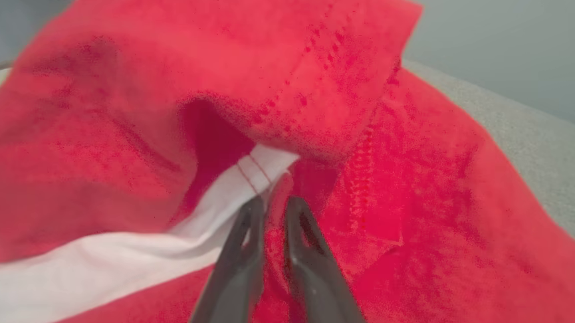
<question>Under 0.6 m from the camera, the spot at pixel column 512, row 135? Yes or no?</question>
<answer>Yes.</answer>
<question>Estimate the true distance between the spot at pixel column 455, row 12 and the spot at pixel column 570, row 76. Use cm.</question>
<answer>I'd say 20.1 cm.</answer>
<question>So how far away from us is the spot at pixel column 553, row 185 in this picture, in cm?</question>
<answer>It's roughly 24.8 cm from the lens.</answer>
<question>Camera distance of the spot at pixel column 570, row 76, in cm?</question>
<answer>49.8 cm or so.</answer>
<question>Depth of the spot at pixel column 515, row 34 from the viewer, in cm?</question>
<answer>Depth: 50.1 cm.</answer>
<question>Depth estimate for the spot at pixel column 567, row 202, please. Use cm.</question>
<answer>It's 23.8 cm away.</answer>
